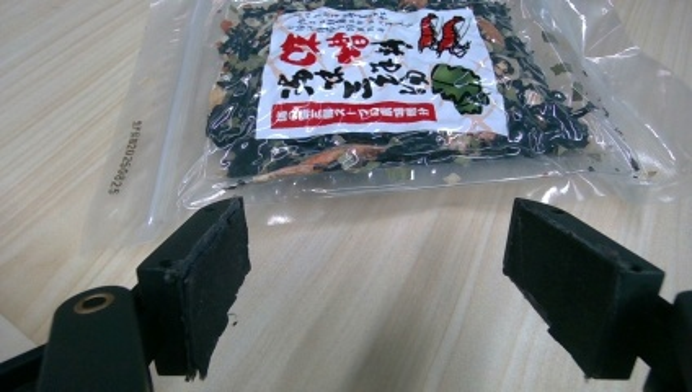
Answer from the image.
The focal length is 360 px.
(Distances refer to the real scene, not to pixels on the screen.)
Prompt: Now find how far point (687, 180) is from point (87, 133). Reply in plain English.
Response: I'd say 12 inches.

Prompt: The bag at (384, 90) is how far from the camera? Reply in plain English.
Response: 7 inches or so.

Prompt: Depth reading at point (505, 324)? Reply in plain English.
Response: Its depth is about 5 inches.

